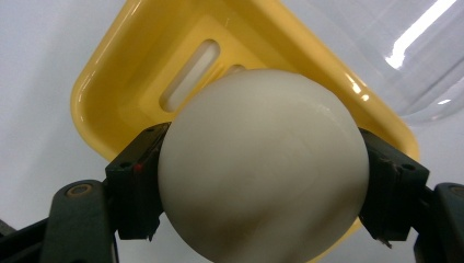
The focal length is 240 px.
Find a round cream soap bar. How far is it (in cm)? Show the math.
Position in the image: (263, 167)
Endpoints: (159, 166), (368, 166)
Apparent size = 368 - 159 = 209 px
Real size: about 6.7 cm
Distance from the camera = focal length * real size / apparent size = 240 * 6.7 / 209 = 7.7 cm
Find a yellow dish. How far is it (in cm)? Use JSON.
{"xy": [250, 34], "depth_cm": 10.7}
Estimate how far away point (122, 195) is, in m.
0.069
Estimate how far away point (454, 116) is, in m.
0.124
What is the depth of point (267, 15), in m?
0.084
